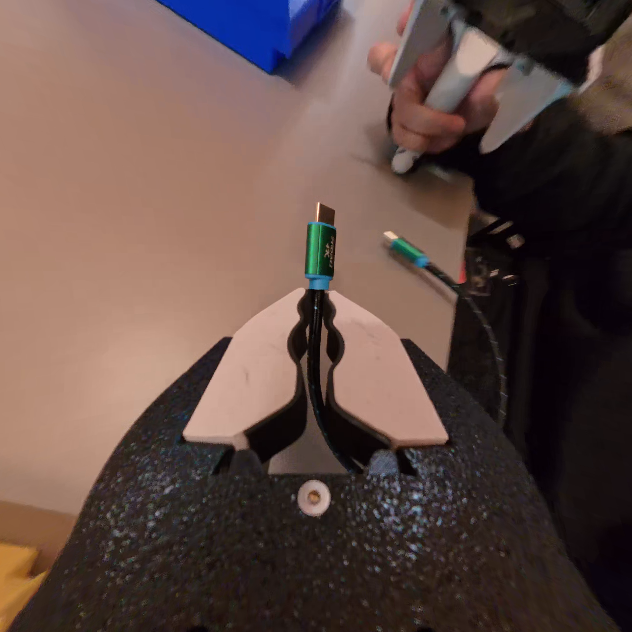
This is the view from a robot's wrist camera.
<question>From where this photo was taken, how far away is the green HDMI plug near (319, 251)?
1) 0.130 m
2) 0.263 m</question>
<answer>1</answer>
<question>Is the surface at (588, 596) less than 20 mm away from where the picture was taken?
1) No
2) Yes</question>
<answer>1</answer>
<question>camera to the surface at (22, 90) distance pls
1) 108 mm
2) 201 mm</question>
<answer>2</answer>
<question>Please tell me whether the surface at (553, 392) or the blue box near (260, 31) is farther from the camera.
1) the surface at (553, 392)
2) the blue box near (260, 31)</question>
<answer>1</answer>
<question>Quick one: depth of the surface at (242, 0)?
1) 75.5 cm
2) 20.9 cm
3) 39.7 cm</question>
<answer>2</answer>
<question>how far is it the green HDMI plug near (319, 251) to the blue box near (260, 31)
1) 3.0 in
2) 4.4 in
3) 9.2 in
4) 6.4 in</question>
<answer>3</answer>
